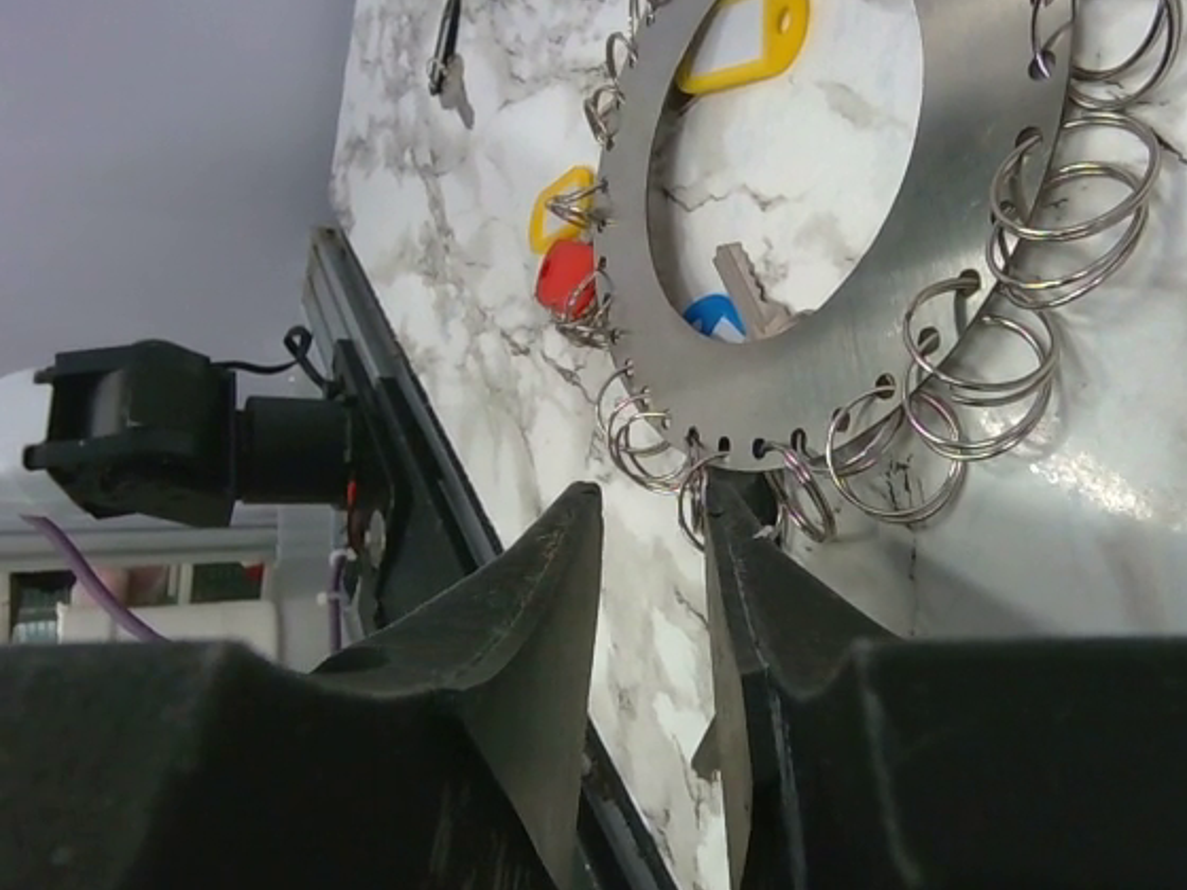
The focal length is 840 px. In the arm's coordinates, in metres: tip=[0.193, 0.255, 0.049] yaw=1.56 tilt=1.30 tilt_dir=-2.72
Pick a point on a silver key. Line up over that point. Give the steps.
Silver key: pixel (766, 316)
Where the gripper would land: (800, 508)
Gap right in the image ≈ -0.007 m
Gap up in the image ≈ 0.042 m
Image right, in the arm's axes = (cos(yaw), sin(yaw)) = (cos(1.56), sin(1.56)) = (0.011, 1.000)
Image up, in the arm's axes = (-sin(yaw), cos(yaw)) = (-1.000, 0.011)
Move = gap right · image right + gap up · image up = -0.007 · (0.011, 1.000) + 0.042 · (-1.000, 0.011) = (-0.042, -0.007) m
Target = tip + move = (0.193, 0.255) + (-0.042, -0.007) = (0.151, 0.248) m
Length of the move = √((-0.042)² + (-0.007)²) = 0.043 m
Lined up already (within 0.02 m)? 0.043 ≥ 0.02, so no
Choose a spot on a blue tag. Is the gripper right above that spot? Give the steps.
Blue tag: pixel (713, 316)
Where the gripper would land: (800, 508)
Gap right in the image ≈ -0.028 m
Gap up in the image ≈ 0.048 m
Image right, in the arm's axes = (cos(yaw), sin(yaw)) = (cos(1.56), sin(1.56)) = (0.011, 1.000)
Image up, in the arm's axes = (-sin(yaw), cos(yaw)) = (-1.000, 0.011)
Move = gap right · image right + gap up · image up = -0.028 · (0.011, 1.000) + 0.048 · (-1.000, 0.011) = (-0.048, -0.027) m
Target = tip + move = (0.193, 0.255) + (-0.048, -0.027) = (0.145, 0.228) m
Length of the move = √((-0.048)² + (-0.027)²) = 0.055 m
Lined up (within 0.02 m)? 0.055 ≥ 0.02, so no
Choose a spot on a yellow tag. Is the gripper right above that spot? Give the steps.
Yellow tag: pixel (751, 39)
Where the gripper would land: (800, 508)
Gap right in the image ≈ -0.007 m
Gap up in the image ≈ 0.109 m
Image right, in the arm's axes = (cos(yaw), sin(yaw)) = (cos(1.56), sin(1.56)) = (0.011, 1.000)
Image up, in the arm's axes = (-sin(yaw), cos(yaw)) = (-1.000, 0.011)
Move = gap right · image right + gap up · image up = -0.007 · (0.011, 1.000) + 0.109 · (-1.000, 0.011) = (-0.109, -0.006) m
Target = tip + move = (0.193, 0.255) + (-0.109, -0.006) = (0.084, 0.249) m
Length of the move = √((-0.109)² + (-0.006)²) = 0.109 m
Lined up (within 0.02 m)? 0.109 ≥ 0.02, so no
